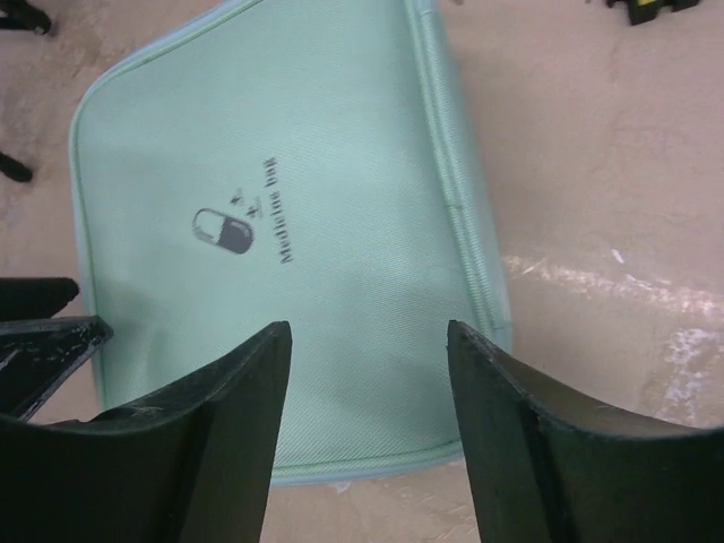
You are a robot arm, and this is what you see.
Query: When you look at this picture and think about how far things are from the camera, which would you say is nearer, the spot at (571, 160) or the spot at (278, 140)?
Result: spot at (278, 140)
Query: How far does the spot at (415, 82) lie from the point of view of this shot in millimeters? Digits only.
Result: 201
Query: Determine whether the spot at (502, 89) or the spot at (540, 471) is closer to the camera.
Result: spot at (540, 471)
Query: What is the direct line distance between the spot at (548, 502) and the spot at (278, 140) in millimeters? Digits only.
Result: 197
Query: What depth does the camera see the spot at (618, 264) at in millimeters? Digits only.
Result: 252
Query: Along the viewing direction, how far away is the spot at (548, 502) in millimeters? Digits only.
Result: 67
